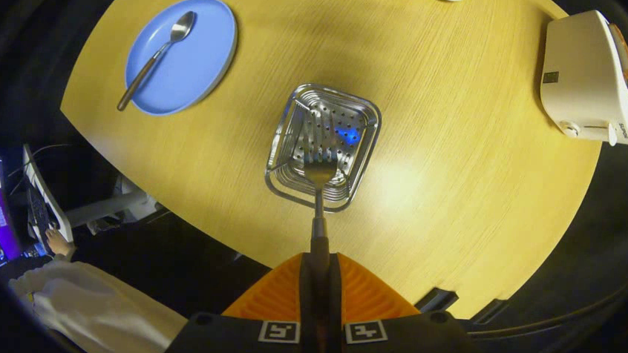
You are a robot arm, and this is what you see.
nearer the camera, pixel (306, 225) or pixel (343, 87):
Pixel (343, 87)
lens-to-pixel (398, 162) distance:
0.28 m
viewer distance to the blue plate at (205, 46):
0.27 m
sensor-to-pixel (288, 208) distance:
0.31 m
lens-to-pixel (453, 96) distance:
0.25 m
Euclidean the blue plate at (205, 46)–pixel (453, 96):
0.34 m
